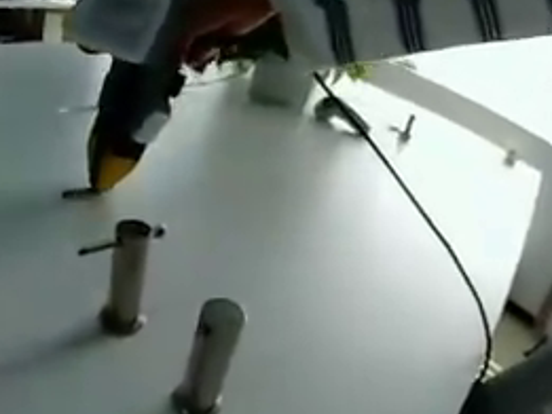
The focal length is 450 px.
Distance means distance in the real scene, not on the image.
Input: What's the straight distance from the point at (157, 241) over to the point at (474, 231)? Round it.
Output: 0.47 metres.
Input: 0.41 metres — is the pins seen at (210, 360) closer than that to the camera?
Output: Yes.
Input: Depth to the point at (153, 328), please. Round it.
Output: 0.25 metres.
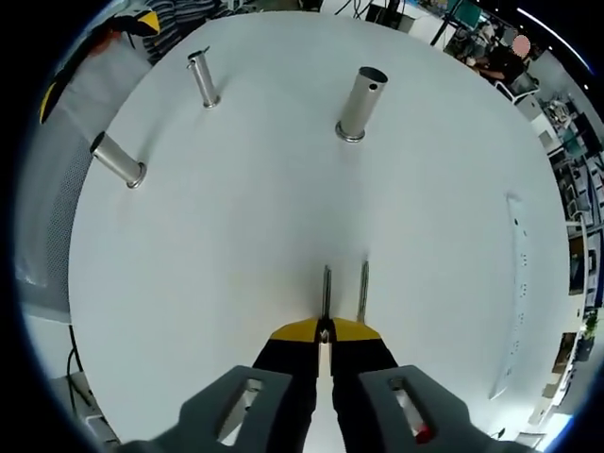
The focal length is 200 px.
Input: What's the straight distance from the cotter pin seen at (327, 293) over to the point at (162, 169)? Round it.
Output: 0.18 metres.
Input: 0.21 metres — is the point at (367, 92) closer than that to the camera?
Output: Yes.
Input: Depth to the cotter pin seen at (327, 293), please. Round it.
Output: 0.13 metres.
